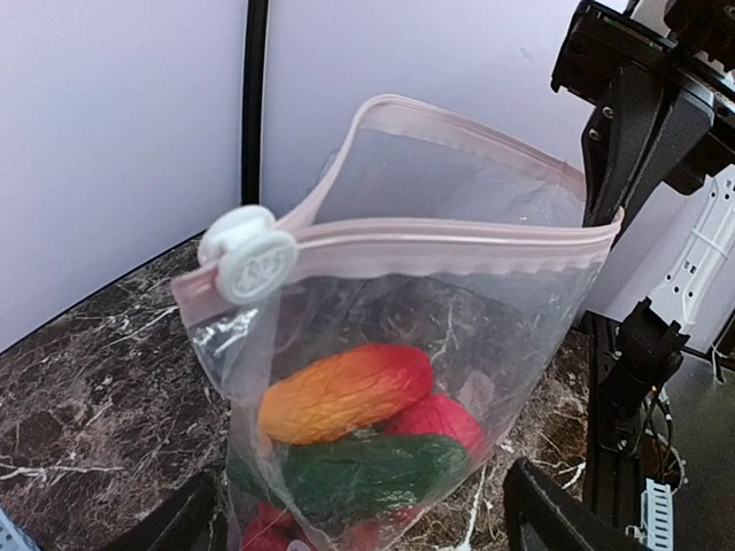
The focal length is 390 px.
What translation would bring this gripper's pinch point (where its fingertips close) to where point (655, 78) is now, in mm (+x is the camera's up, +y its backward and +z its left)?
(136, -23, -120)

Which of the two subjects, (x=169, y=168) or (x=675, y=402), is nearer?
(x=675, y=402)

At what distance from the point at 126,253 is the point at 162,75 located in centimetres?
30.3

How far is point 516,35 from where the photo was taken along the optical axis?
486 millimetres

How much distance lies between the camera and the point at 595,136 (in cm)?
16.0

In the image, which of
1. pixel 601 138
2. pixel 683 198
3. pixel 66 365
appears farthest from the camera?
pixel 683 198

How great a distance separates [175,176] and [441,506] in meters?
0.65

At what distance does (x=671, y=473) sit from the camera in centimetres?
33.5

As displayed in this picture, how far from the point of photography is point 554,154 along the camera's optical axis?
546 mm

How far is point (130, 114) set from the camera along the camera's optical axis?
50.6cm

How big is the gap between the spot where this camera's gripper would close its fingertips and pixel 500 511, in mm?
35

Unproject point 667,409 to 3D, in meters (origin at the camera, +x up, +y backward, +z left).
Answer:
(-0.181, -0.402, -0.424)

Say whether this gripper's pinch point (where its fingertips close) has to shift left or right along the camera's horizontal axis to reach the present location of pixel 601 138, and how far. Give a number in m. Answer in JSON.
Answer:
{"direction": "right", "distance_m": 0.115}

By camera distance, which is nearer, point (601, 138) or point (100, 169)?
point (601, 138)

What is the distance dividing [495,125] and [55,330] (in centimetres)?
72.8

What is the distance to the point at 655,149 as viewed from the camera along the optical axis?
118 millimetres

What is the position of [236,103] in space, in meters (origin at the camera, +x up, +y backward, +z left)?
(0.345, -0.709, 0.242)

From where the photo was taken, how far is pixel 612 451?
36.7cm

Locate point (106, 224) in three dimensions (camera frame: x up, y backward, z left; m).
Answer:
(0.083, -0.532, 0.397)

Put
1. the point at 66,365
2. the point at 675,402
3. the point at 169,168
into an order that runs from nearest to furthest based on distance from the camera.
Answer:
the point at 66,365, the point at 675,402, the point at 169,168

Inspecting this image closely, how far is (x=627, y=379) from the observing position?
396 mm

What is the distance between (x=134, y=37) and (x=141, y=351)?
461 millimetres

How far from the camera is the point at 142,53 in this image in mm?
479

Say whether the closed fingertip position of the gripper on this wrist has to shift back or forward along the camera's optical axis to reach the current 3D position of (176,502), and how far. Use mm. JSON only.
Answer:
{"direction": "back", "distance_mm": 27}

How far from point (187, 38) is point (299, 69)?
0.718 feet

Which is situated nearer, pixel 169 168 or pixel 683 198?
pixel 683 198

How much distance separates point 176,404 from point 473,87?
60.5 centimetres
